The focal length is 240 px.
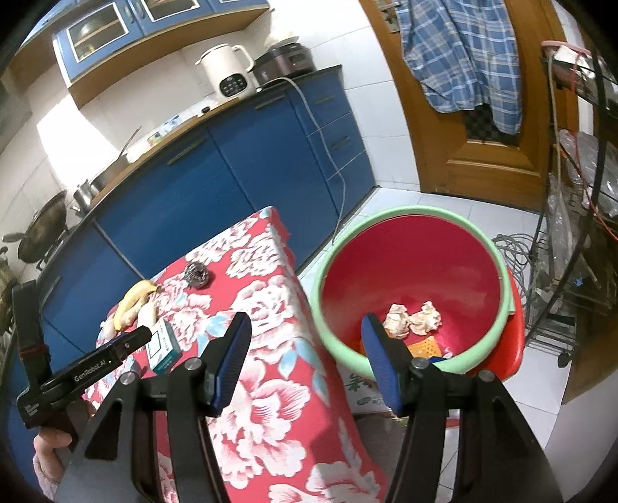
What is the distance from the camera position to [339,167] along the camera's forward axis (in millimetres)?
1120

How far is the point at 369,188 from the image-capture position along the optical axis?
133.9cm

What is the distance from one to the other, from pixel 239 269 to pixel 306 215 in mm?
723

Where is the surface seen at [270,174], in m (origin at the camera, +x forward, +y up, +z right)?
(0.871, 0.315, -0.142)

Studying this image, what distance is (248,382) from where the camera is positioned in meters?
0.209

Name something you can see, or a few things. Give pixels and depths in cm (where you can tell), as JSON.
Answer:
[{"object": "cardboard box", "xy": [362, 390], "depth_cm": 39.0}, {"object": "orange scrap", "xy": [424, 346], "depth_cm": 39.0}, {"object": "wooden door", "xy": [475, 127], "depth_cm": 71.6}, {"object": "white kettle", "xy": [227, 72], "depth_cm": 70.5}, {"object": "wire rack", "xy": [571, 232]}]

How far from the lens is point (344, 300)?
35.4 cm

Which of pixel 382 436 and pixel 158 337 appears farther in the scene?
pixel 158 337

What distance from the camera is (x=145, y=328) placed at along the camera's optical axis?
19.7cm

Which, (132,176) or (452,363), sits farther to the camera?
(132,176)

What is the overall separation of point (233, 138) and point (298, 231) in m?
0.489

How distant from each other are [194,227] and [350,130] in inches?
36.15

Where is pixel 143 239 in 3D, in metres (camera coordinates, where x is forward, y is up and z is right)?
(0.608, 0.052, -0.508)

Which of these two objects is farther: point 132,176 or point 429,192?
point 429,192

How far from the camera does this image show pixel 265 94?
749mm

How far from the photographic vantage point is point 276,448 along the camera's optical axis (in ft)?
0.490

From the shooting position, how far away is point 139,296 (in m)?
0.426

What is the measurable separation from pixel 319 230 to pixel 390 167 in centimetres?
57.1
